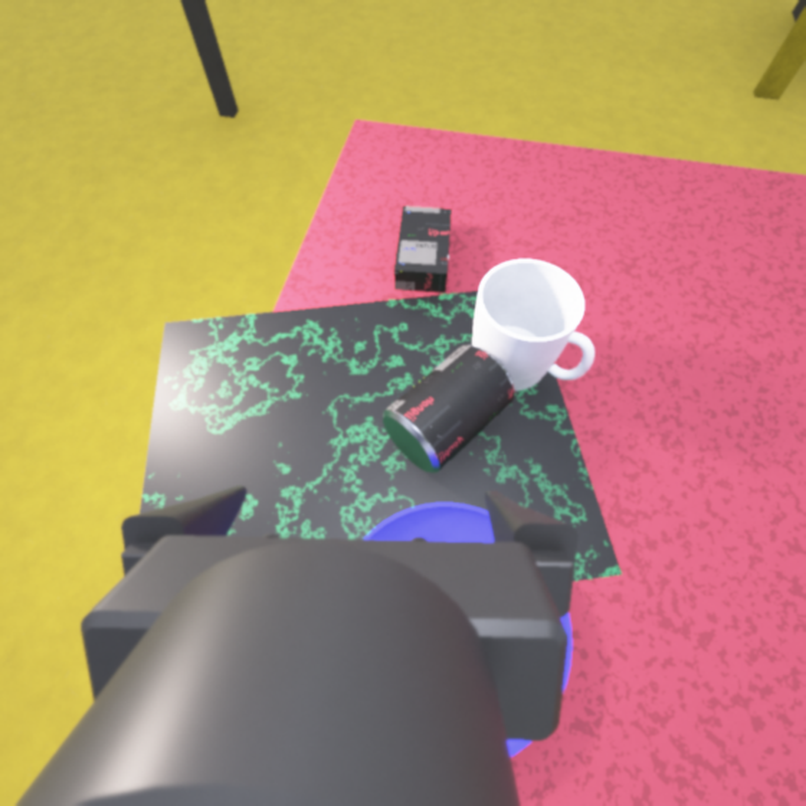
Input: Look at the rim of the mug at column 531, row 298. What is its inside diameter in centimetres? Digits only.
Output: 9.0
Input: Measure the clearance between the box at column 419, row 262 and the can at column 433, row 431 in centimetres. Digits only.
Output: 11.2
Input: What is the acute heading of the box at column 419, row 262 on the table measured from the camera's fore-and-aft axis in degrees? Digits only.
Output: 6
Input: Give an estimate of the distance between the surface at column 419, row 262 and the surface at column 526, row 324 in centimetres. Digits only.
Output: 14.0
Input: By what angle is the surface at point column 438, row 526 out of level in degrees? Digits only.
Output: 21
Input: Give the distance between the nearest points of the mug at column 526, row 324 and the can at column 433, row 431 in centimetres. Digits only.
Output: 0.6
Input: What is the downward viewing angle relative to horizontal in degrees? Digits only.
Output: 62
